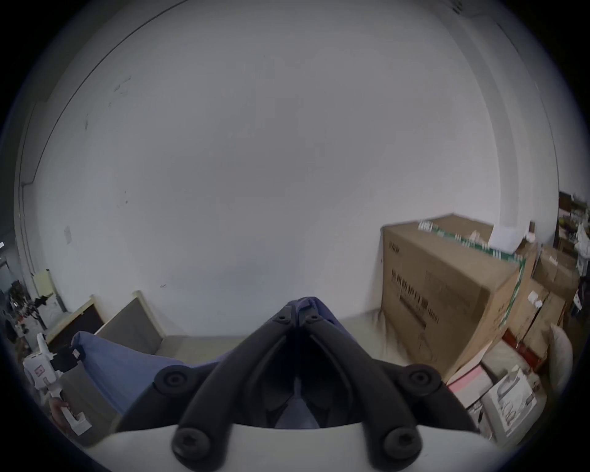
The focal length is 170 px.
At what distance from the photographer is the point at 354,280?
0.867 meters

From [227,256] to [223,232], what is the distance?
0.395ft

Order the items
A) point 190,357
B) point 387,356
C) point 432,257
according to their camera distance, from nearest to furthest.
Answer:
point 432,257
point 387,356
point 190,357

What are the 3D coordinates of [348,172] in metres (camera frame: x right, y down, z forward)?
(0.242, -0.287, 0.726)

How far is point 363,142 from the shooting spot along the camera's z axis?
690 millimetres

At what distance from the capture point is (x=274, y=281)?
84.3 cm

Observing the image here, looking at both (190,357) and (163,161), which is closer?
(163,161)

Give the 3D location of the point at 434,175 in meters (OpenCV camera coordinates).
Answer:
(0.777, -0.338, 0.733)

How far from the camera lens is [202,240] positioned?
77.4cm

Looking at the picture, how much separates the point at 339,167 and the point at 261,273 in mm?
613

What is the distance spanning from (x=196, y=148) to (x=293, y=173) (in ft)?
1.556

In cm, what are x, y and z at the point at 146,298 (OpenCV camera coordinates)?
(-100.6, 41.9, 84.7)

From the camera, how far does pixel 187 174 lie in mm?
690

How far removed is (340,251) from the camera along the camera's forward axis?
32.31 inches

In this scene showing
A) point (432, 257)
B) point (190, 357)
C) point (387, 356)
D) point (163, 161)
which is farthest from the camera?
point (190, 357)

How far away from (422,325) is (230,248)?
900mm

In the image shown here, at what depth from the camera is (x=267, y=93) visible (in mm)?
612

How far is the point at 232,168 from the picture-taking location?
0.700 metres

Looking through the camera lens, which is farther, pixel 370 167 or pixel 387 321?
pixel 387 321

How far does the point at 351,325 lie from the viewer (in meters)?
0.847

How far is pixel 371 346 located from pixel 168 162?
4.389 ft

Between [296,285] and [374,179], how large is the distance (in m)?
0.638

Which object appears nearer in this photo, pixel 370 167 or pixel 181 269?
pixel 370 167
